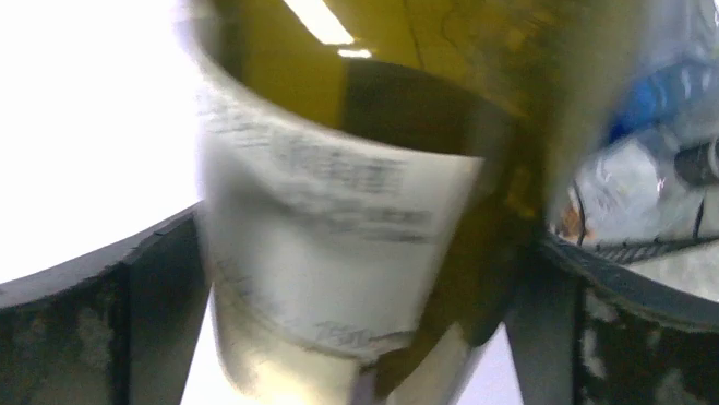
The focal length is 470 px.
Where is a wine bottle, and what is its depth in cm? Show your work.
Location: (640, 185)
Opposite edges: (642, 132), (684, 216)
Size in pixels = √((684 - 642)² + (216 - 132)²) = 94 px
Actual size ≈ 6.8 cm
Distance from the camera = focal length · actual size / size in pixels = 470 · 6.8 / 94 = 34.0 cm
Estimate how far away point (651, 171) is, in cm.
34.7
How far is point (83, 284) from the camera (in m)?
0.080
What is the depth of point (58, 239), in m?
0.472
